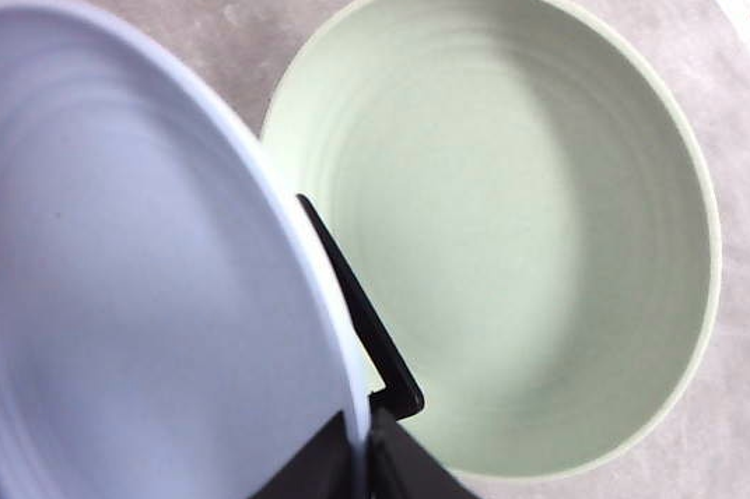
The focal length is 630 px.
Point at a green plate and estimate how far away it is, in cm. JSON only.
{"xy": [519, 232], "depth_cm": 25.5}
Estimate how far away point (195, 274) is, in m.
0.154
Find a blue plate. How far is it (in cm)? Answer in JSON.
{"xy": [114, 316], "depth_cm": 17.1}
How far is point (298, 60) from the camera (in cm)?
24.6
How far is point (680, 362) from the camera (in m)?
0.211
